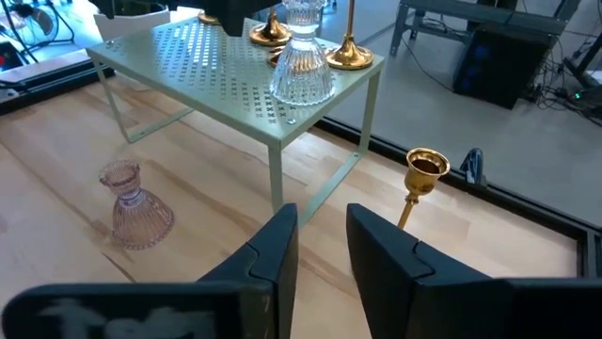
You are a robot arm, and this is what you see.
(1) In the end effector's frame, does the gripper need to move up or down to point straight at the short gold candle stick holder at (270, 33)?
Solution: up
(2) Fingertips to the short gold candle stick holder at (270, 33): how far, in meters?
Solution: 0.378
